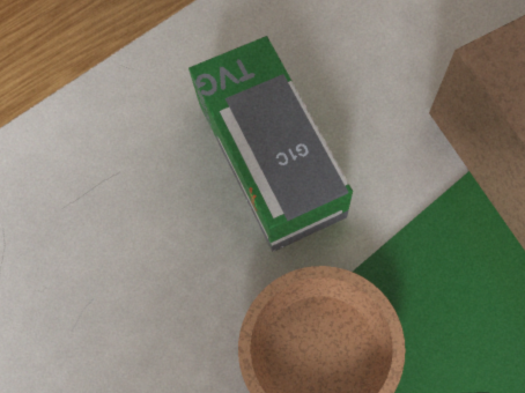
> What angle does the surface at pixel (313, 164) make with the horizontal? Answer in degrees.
0
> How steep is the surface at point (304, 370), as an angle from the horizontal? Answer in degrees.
0
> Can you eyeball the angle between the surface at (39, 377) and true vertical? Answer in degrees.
90
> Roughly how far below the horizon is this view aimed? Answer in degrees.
68
